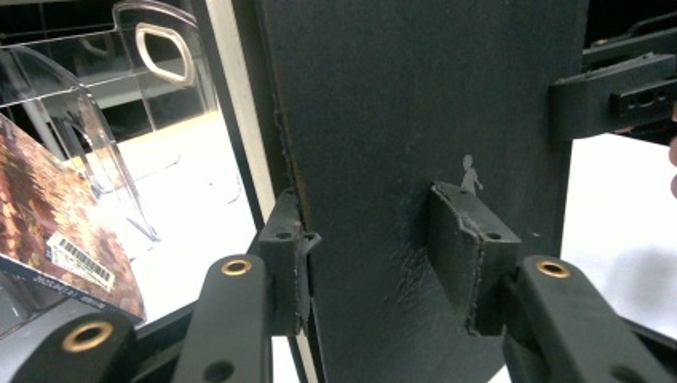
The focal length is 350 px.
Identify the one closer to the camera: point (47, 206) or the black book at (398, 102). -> the black book at (398, 102)
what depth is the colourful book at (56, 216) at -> 200 millimetres
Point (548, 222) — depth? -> 154 millimetres
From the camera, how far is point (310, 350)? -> 91 millimetres
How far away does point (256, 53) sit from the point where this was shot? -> 76 millimetres
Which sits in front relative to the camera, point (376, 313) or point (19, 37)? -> point (376, 313)
